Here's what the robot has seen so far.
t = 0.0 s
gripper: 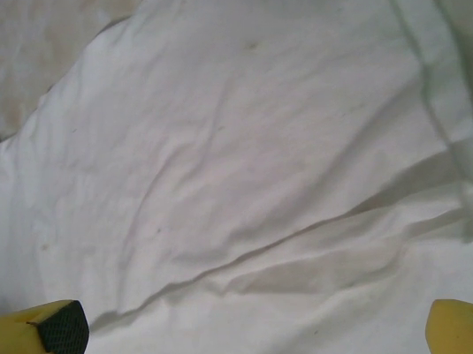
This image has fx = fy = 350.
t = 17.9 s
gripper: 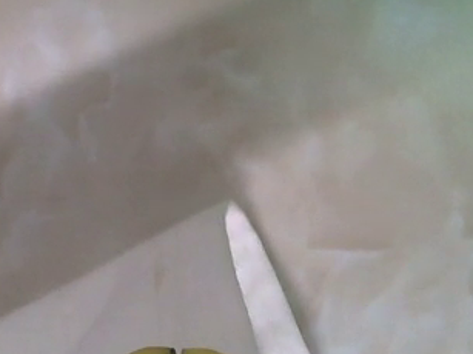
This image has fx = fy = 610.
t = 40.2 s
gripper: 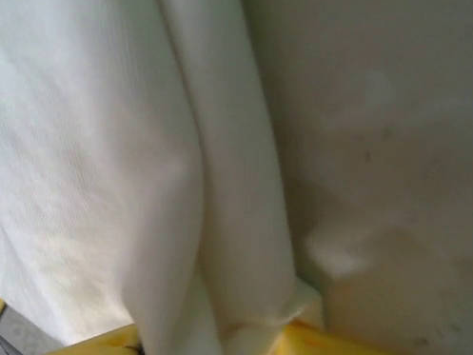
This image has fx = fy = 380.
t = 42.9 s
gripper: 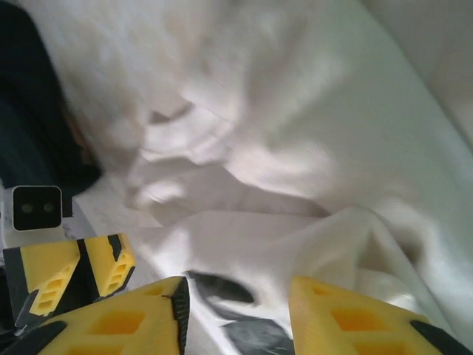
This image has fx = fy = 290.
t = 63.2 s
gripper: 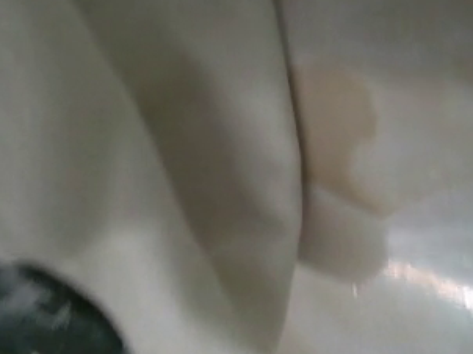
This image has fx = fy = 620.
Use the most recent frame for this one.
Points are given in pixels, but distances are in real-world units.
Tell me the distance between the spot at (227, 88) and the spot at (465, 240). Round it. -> In the real scene, the spot at (227, 88) and the spot at (465, 240) are separated by 5 cm, point to point.
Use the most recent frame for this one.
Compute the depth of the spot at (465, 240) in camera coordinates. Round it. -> The picture puts the spot at (465, 240) at a depth of 10 cm.
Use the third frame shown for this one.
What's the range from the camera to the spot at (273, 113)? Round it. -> The camera sees the spot at (273, 113) at a depth of 7 cm.
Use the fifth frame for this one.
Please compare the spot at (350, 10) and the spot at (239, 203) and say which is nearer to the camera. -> Between the spot at (350, 10) and the spot at (239, 203), the lens is nearest to the spot at (350, 10).
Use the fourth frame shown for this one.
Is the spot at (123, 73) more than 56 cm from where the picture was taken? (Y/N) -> N.
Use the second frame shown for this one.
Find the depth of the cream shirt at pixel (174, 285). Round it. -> The distance between the lens and the cream shirt at pixel (174, 285) is 19 cm.
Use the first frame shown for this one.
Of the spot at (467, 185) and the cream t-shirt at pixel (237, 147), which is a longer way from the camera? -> Of the two, the spot at (467, 185) and the cream t-shirt at pixel (237, 147), the farther is the cream t-shirt at pixel (237, 147).
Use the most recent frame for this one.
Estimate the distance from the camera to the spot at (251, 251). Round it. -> By my estimate, the spot at (251, 251) is 12 cm from the camera.
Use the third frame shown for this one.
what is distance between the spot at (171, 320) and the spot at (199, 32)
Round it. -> Measured point to point, the spot at (171, 320) and the spot at (199, 32) are 6 cm apart.
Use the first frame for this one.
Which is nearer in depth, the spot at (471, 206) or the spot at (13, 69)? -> Of the spot at (471, 206) and the spot at (13, 69), the one in front from the camera's view is the spot at (471, 206).
